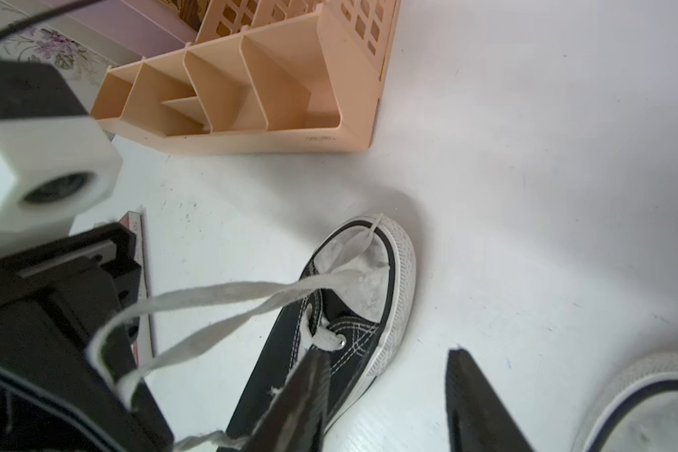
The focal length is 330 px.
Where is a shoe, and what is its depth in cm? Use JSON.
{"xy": [349, 322], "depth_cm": 20.7}
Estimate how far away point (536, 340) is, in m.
0.192
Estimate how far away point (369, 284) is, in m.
0.209
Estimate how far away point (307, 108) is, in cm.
33.4
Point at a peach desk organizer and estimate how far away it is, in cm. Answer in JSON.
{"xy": [277, 81], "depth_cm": 30.3}
